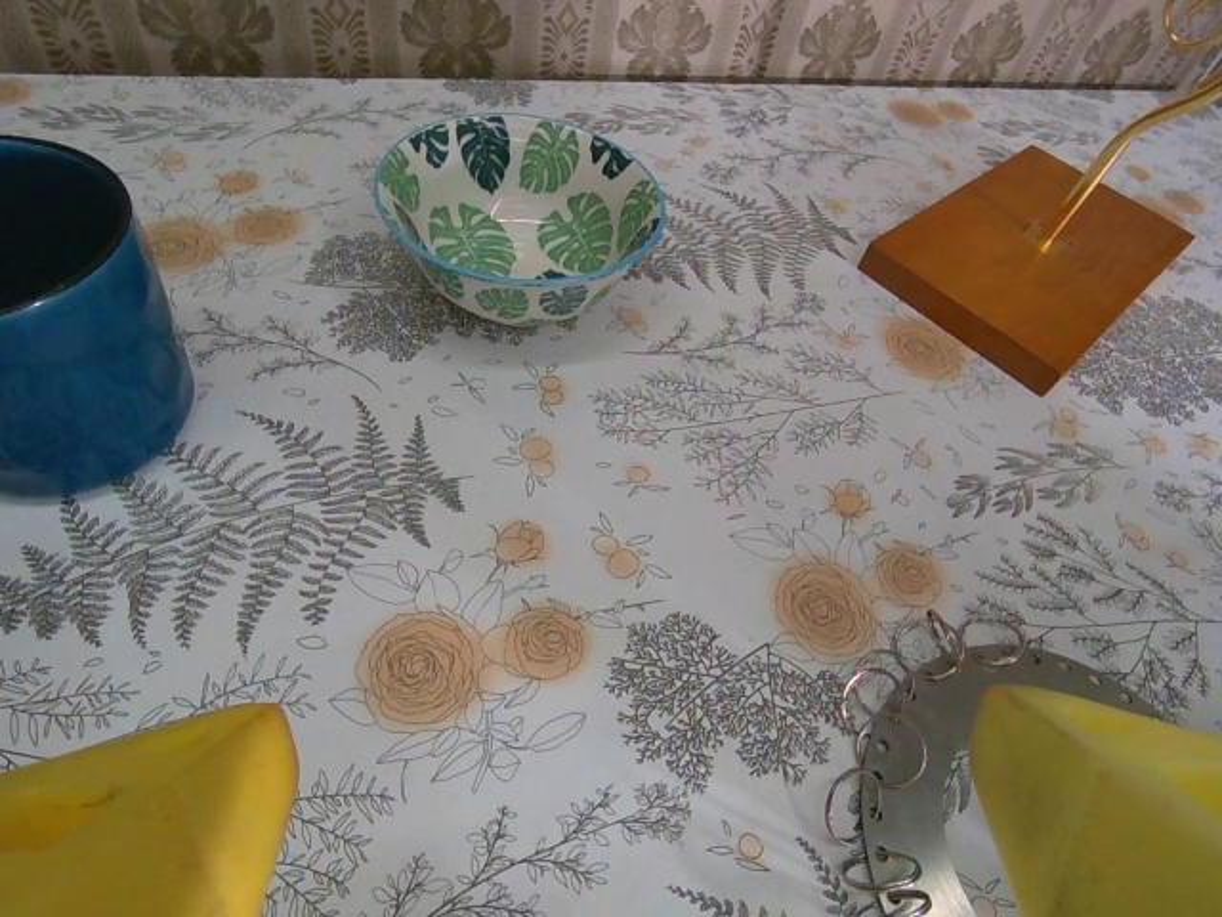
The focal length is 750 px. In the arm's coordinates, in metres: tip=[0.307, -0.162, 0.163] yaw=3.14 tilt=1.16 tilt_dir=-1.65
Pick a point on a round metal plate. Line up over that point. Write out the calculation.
Round metal plate: at (909, 830)
Going straight down, the gripper lands: below the image
Error right in the image: about 0.116 m
Error up in the image: about 0.028 m
Image right, in the arm's axes = (cos(yaw), sin(yaw)) = (cos(3.14), sin(3.14)) = (-1.000, 0.002)
Image up, in the arm's axes = (-sin(yaw), cos(yaw)) = (-0.002, -1.000)
Move = error right * image right + error up * image up = 0.116 * (-1.000, 0.002) + 0.028 * (-0.002, -1.000) = (-0.116, -0.028) m
Target = tip + move = (0.307, -0.162) + (-0.116, -0.028) = (0.191, -0.190) m
Distance to move = sqrt((-0.116)^2 + (-0.028)^2) = 0.119 m
Lined up before moving (within 0.02 m)? 0.119 >= 0.02, so no
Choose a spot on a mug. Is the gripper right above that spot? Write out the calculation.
Mug: at (96, 371)
Going straight down, the gripper lands: below the image
Error right in the image: about -0.149 m
Error up in the image: about 0.133 m
Image right, in the arm's axes = (cos(yaw), sin(yaw)) = (cos(3.14), sin(3.14)) = (-1.000, 0.002)
Image up, in the arm's axes = (-sin(yaw), cos(yaw)) = (-0.002, -1.000)
Move = error right * image right + error up * image up = -0.149 * (-1.000, 0.002) + 0.133 * (-0.002, -1.000) = (0.149, -0.133) m
Target = tip + move = (0.307, -0.162) + (0.149, -0.133) = (0.456, -0.295) m
Distance to move = sqrt(0.149^2 + (-0.133)^2) = 0.200 m
Lined up (within 0.02 m)? 0.200 >= 0.02, so no
